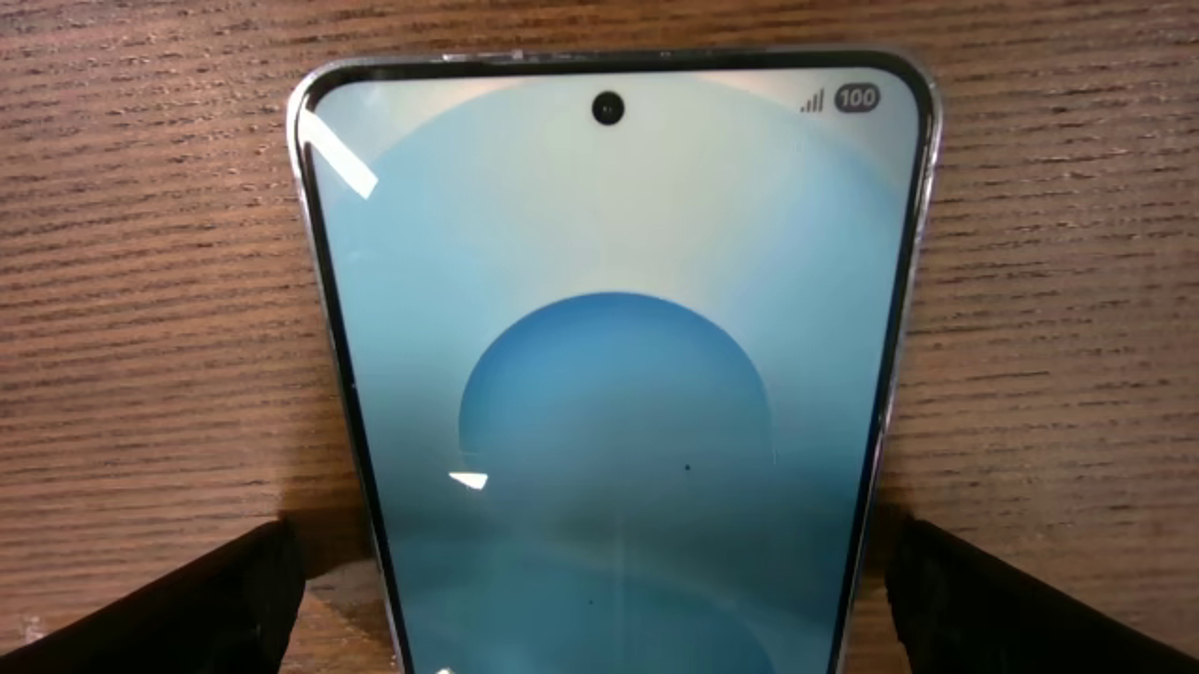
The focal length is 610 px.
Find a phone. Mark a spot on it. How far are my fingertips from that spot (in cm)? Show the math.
Where the fingertips would meet: pixel (594, 553), depth ≈ 9.5 cm
Phone: pixel (613, 225), depth ≈ 7.4 cm
Forward = object depth - fingertip depth = 7.4 - 9.5 = -2.1 cm
Right of the fingertips ≈ 0.3 cm
Down from the fingertips ≈ -4.7 cm
Total distance = √(forward² + right² + down²) = √((-2.1)² + 0.3² + (-4.7)²) = 5.2 cm
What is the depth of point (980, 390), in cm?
8.8
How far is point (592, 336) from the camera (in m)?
0.079
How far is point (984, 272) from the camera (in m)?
0.082
